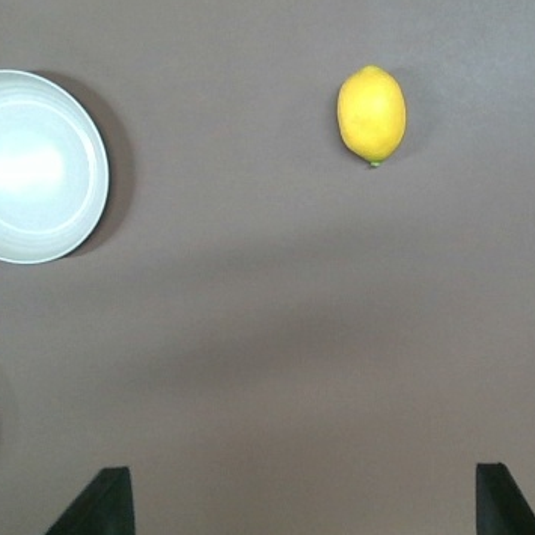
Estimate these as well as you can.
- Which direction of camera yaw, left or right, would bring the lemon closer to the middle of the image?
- Right
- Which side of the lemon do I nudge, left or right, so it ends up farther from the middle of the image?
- Left
